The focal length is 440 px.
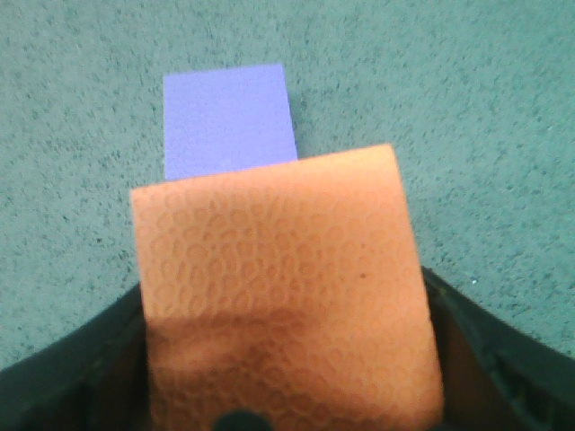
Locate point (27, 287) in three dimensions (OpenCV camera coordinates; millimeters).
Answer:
(-138, 49, 235)

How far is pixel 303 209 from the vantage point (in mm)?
94

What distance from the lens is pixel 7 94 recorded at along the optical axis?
0.947 feet

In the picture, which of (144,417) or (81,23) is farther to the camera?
(81,23)

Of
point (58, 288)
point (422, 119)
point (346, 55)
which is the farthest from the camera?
point (346, 55)

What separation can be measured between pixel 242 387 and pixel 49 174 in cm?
22.7

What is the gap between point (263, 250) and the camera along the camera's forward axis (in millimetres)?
92

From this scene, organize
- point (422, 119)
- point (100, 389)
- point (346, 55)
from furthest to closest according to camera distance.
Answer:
1. point (346, 55)
2. point (422, 119)
3. point (100, 389)

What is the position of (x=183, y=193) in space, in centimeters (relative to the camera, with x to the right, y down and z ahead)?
(-2.2, 0.0, 9.3)

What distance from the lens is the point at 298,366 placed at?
0.09m

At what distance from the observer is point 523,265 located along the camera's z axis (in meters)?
0.24

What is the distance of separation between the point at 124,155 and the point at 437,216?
0.19 metres

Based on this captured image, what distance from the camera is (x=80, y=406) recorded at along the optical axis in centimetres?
6.7

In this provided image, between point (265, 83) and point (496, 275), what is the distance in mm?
157

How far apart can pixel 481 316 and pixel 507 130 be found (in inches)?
8.74

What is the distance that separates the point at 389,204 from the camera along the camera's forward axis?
0.313ft

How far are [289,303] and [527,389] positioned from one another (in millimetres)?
43

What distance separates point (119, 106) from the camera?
28.4 cm

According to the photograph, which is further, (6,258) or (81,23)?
(81,23)

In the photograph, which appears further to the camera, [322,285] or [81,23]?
[81,23]

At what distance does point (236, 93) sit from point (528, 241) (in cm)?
17.7

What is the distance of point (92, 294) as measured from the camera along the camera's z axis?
23.3cm

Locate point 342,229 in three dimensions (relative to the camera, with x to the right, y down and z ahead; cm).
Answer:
(1.2, 0.7, 9.4)
